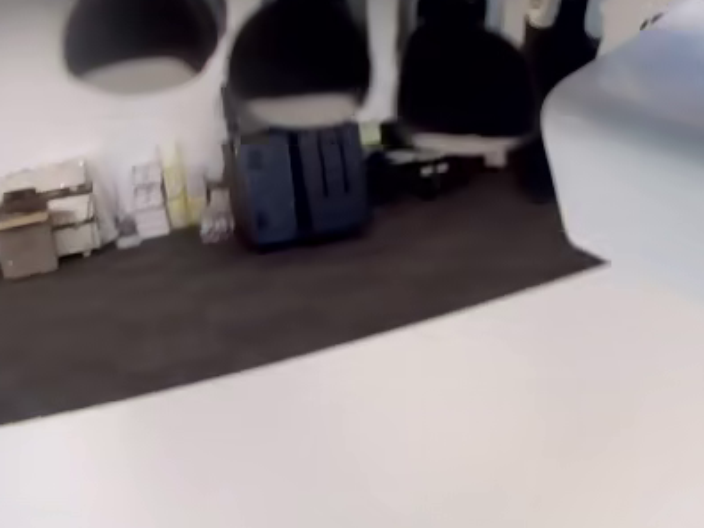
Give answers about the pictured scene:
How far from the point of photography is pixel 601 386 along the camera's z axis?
384 mm

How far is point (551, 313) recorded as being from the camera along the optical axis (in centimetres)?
52.0

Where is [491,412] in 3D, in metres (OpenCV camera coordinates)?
(0.071, 0.078, 0.378)

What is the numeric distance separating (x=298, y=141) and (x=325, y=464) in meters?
4.326

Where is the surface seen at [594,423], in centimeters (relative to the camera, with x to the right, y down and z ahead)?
(11.6, 7.9, 34.3)

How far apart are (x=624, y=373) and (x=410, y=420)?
0.123 metres

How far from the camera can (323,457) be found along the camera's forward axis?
35.7 cm

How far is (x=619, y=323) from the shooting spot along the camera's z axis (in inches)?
18.77

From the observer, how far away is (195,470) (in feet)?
1.174

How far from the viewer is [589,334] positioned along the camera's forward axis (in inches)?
18.39

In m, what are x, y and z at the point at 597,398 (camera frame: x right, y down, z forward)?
(0.127, 0.072, 0.369)

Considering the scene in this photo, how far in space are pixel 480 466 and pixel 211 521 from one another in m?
0.123

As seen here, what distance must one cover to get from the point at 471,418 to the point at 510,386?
0.149 feet

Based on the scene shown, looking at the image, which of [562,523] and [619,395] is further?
[619,395]

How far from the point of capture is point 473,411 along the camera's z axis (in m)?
0.385

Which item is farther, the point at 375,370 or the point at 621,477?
the point at 375,370

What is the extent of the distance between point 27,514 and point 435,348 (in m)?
0.280

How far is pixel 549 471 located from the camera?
30.7cm

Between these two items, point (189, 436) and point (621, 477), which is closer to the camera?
point (621, 477)

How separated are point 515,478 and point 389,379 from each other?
14.9 centimetres

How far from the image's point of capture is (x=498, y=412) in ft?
1.236
